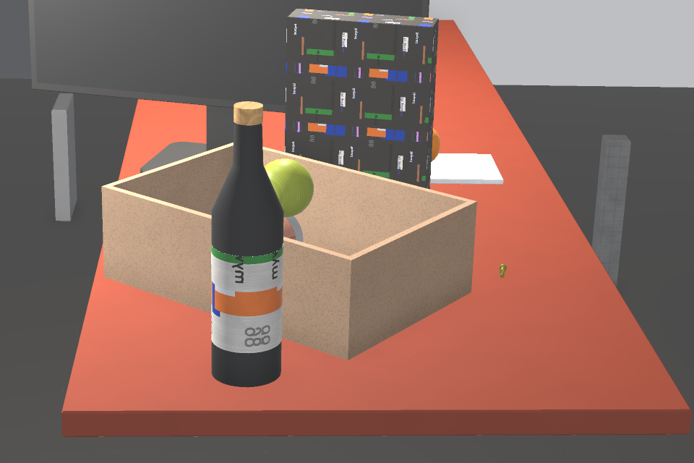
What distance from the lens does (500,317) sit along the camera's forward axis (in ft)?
5.923

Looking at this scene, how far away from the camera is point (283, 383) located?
1620 mm

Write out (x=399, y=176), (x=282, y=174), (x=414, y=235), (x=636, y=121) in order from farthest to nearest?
1. (x=636, y=121)
2. (x=399, y=176)
3. (x=282, y=174)
4. (x=414, y=235)

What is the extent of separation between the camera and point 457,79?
2875mm

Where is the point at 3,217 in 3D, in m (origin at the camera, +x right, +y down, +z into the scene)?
(-1.101, -0.045, 4.827)

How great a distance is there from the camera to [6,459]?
11.019ft

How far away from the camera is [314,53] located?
6.406 feet

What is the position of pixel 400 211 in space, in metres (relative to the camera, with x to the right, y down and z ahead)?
(0.068, -0.025, 1.897)

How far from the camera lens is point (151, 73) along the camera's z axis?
2285 mm

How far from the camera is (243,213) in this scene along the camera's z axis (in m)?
1.543

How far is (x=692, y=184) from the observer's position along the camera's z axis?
17.589ft

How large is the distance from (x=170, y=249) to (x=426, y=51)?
1.379ft

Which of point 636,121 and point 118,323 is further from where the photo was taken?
point 636,121

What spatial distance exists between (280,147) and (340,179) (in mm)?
496

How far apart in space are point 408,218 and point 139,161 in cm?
60.1

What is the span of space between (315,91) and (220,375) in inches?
19.69

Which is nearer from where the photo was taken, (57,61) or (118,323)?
(118,323)

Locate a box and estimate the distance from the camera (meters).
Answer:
[362,92], 1.958 meters
